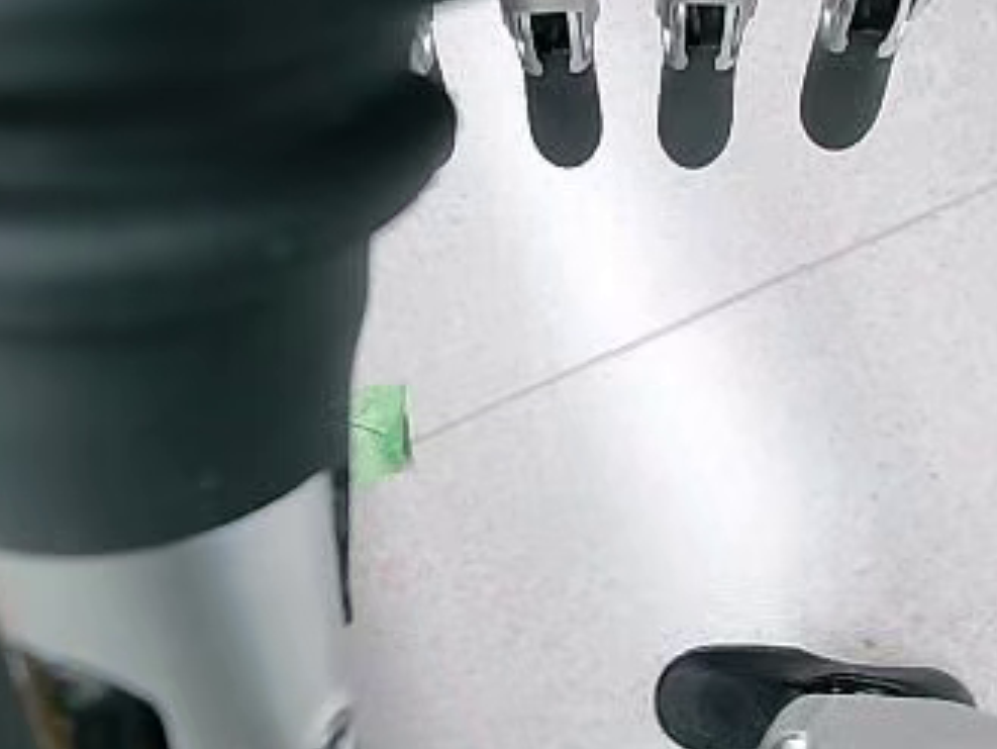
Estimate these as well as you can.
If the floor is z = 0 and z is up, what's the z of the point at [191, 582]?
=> Its height is 57.8 centimeters.
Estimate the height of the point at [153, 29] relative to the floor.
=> Its height is 60.2 centimeters.
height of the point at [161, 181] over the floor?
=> Its height is 59.6 centimeters.
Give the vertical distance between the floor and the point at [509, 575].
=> Its height is 0.0 centimeters.
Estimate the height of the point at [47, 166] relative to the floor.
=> It's 60.0 centimeters up.
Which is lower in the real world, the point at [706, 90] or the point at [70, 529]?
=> It's the point at [706, 90].
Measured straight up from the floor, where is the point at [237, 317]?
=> It's 58.8 centimeters up.
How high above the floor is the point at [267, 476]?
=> Its height is 57.9 centimeters.
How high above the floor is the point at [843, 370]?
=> It's 0.0 centimeters up.
